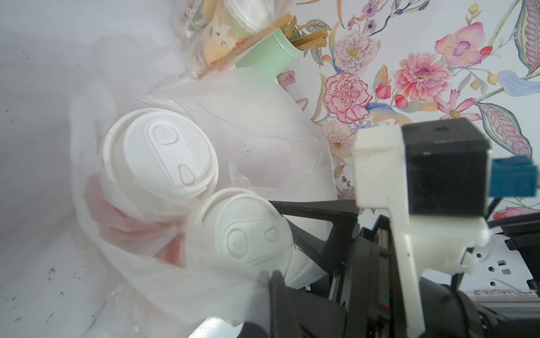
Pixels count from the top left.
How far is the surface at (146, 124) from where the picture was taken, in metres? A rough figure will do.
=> The depth is 0.15 m.
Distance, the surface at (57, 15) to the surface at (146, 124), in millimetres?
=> Roughly 336 mm.
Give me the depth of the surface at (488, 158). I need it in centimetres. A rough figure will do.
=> The camera is 7 cm from the surface at (488, 158).
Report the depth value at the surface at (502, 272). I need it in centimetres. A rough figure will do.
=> The surface at (502, 272) sits about 30 cm away.
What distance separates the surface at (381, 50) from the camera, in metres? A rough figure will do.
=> The camera is 0.58 m from the surface at (381, 50).
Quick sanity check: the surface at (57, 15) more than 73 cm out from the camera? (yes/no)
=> no
